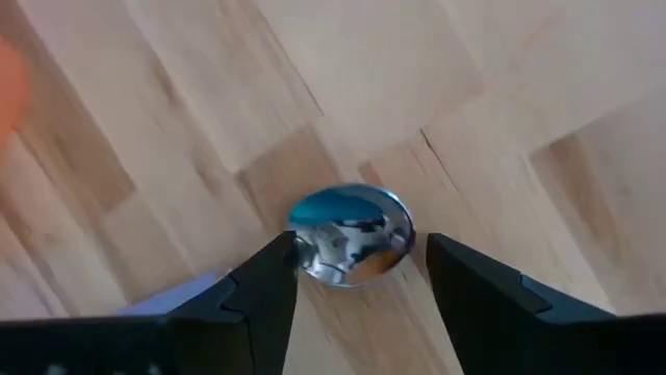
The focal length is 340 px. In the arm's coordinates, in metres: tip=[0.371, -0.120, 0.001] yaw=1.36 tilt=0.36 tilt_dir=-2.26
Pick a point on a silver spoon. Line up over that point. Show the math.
Silver spoon: pixel (353, 234)
Spot straight below the gripper: (371, 244)
Gap right in the picture ≈ -0.006 m
Gap up in the picture ≈ 0.003 m
Picture right, in the arm's axes = (cos(yaw), sin(yaw)) = (cos(1.36), sin(1.36)) = (0.209, 0.978)
Picture up, in the arm's axes = (-sin(yaw), cos(yaw)) = (-0.978, 0.209)
Move = gap right * picture right + gap up * picture up = -0.006 * (0.209, 0.978) + 0.003 * (-0.978, 0.209) = (-0.004, -0.005) m
New position = tip + move = (0.371, -0.120) + (-0.004, -0.005) = (0.367, -0.125) m
Length of the move = sqrt((-0.004)^2 + (-0.005)^2) = 0.006 m
Lined up before moving (within 0.02 m)? 0.006 < 0.02, so yes
